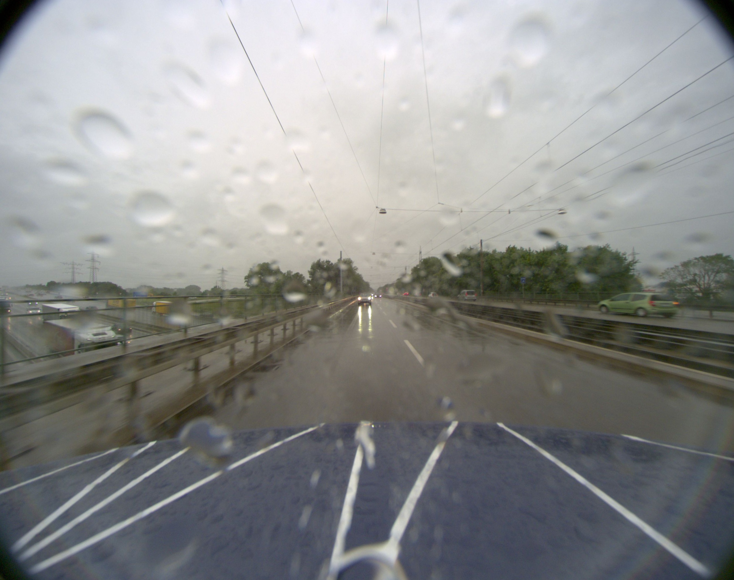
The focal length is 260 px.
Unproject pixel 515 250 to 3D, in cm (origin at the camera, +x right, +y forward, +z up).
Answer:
(2626, 4602, 752)

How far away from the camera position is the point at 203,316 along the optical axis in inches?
410

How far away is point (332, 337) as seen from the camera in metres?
9.38

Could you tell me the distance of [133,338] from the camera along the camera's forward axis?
24.1ft

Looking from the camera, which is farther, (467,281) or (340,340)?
(467,281)

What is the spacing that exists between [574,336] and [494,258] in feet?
161

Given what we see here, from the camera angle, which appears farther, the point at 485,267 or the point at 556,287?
the point at 485,267

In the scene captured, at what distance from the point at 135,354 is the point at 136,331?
1.18 m

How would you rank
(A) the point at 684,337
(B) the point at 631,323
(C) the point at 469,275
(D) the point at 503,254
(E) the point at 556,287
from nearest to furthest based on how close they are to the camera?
(A) the point at 684,337
(B) the point at 631,323
(E) the point at 556,287
(D) the point at 503,254
(C) the point at 469,275

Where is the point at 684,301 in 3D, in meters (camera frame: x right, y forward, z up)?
(16.54, 13.51, -0.44)

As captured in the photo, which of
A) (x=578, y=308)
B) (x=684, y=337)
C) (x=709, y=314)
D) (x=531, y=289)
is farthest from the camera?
(x=531, y=289)

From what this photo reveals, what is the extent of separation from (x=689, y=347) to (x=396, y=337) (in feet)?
24.2

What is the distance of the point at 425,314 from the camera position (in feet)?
55.5

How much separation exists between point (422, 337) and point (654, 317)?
15.4m

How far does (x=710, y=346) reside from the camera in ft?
21.7

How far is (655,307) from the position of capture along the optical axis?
14246 mm

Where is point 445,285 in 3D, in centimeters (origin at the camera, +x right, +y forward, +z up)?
(2341, 7810, 222)

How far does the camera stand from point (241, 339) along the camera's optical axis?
243 inches

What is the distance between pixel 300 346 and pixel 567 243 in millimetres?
50054

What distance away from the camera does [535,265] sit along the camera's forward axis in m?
37.9

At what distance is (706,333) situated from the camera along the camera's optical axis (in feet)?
31.2

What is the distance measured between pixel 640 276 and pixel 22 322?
72233mm

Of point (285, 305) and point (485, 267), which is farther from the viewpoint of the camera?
point (485, 267)
